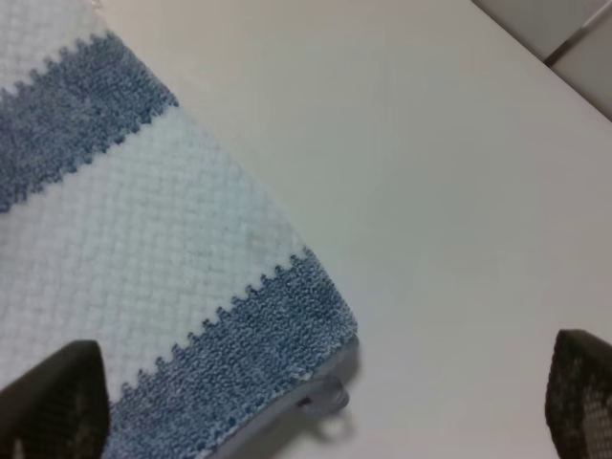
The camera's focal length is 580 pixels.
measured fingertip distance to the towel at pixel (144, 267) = 15.8 cm
